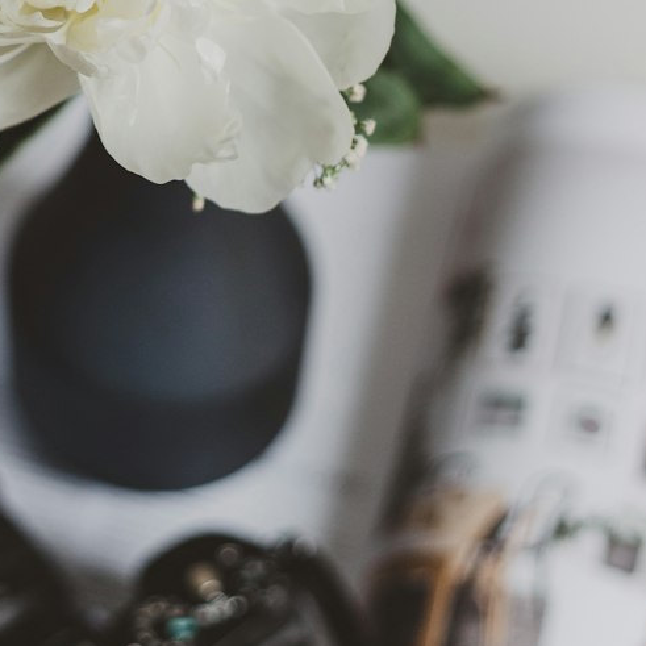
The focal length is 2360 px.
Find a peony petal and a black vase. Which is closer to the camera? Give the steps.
Peony petal: pixel (273, 116), depth ≈ 55.9 cm
Black vase: pixel (154, 326), depth ≈ 73.6 cm
Comparison: 55.9 < 73.6
Closer to the camera: peony petal
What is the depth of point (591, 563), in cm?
70.9
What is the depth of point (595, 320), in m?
0.768
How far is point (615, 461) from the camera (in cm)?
73.7
